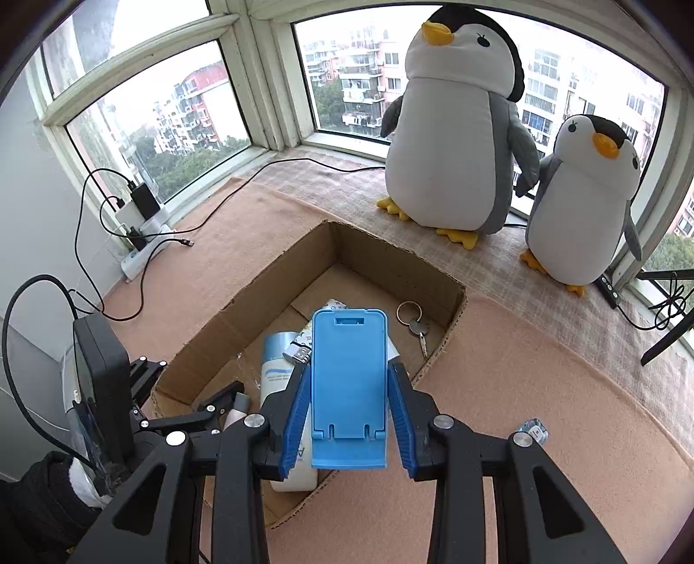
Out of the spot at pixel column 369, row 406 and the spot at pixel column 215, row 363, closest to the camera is the spot at pixel column 369, row 406.
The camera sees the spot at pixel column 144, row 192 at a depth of 35.6 centimetres.
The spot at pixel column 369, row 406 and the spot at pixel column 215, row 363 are 20.2 centimetres apart.
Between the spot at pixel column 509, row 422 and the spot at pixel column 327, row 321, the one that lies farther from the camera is the spot at pixel column 509, row 422.
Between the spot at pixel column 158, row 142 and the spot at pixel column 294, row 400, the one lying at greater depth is the spot at pixel column 158, row 142.
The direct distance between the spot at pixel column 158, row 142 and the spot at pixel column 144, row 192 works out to 13.5 centimetres.
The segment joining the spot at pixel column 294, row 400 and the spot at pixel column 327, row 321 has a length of 4.3 centimetres.
